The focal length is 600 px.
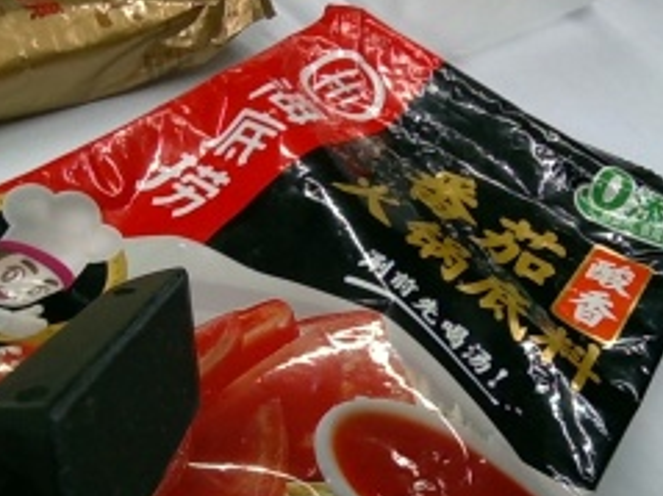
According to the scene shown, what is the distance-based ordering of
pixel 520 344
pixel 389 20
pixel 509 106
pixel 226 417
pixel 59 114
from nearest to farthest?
pixel 226 417 → pixel 520 344 → pixel 509 106 → pixel 59 114 → pixel 389 20

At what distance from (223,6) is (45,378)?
0.172m

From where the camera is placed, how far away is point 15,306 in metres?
0.126

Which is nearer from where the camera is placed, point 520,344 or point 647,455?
point 520,344

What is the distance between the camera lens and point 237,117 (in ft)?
0.539

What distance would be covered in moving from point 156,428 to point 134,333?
1.3cm

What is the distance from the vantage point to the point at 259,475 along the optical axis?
0.102 m

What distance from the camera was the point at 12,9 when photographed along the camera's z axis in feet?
0.608

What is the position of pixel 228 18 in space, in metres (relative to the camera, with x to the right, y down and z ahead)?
(-0.034, -0.078, 0.208)

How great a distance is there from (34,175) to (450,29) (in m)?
0.162

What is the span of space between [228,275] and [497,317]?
60 mm

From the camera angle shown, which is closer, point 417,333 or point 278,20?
point 417,333

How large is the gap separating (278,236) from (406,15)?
143mm

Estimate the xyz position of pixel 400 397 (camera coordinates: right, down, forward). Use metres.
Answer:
(0.013, 0.028, 0.113)

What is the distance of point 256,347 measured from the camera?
0.120 m

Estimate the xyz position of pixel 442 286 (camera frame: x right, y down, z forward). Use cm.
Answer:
(2.5, 0.9, 13.3)

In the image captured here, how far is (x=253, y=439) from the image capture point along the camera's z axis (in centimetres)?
10.6

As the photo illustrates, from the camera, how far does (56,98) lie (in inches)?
7.68

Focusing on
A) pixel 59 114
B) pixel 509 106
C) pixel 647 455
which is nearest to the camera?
pixel 647 455

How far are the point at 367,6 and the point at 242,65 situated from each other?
103 mm

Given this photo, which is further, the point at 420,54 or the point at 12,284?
the point at 420,54

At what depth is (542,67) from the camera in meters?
0.258

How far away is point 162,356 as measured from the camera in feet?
0.260
